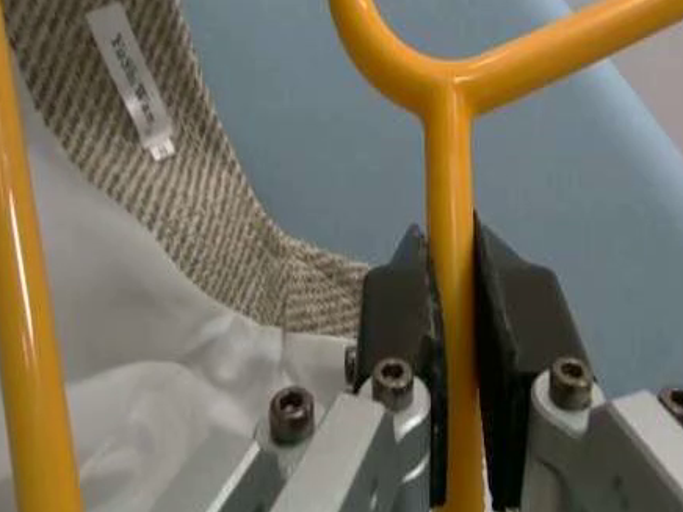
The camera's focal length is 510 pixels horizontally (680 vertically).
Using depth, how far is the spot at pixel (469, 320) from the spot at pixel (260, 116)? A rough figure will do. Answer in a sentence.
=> The distance of the spot at pixel (469, 320) from the spot at pixel (260, 116) is about 57 centimeters.
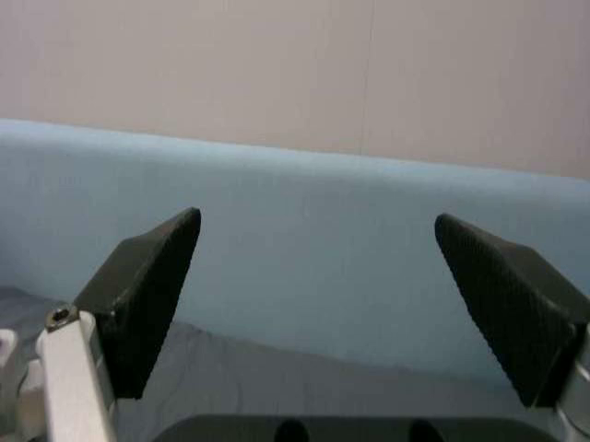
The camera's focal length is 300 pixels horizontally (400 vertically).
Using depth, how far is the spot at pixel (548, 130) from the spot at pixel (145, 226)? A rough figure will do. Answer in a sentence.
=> The distance of the spot at pixel (548, 130) from the spot at pixel (145, 226) is about 62 centimeters.
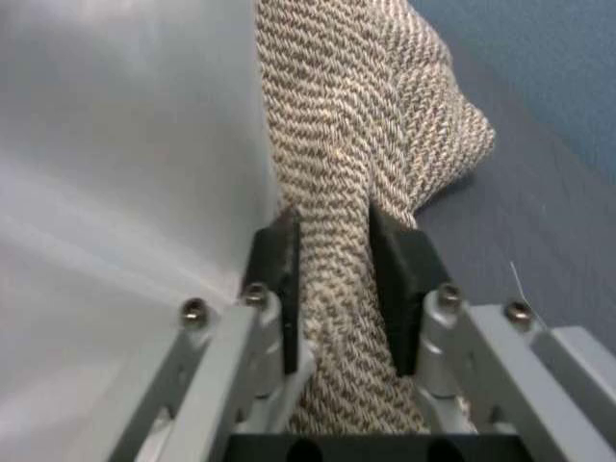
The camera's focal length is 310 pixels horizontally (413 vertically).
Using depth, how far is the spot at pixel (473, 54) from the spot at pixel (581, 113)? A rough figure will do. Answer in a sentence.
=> The distance of the spot at pixel (473, 54) from the spot at pixel (581, 113) is about 11 centimeters.
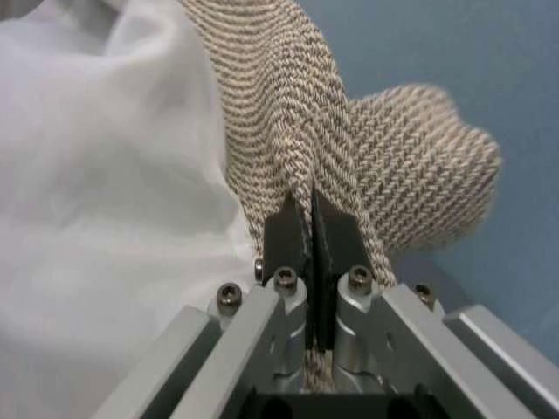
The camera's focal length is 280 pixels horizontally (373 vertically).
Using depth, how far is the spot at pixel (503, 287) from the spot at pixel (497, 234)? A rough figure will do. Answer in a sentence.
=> The distance of the spot at pixel (503, 287) from the spot at pixel (497, 234) is about 5 centimeters.
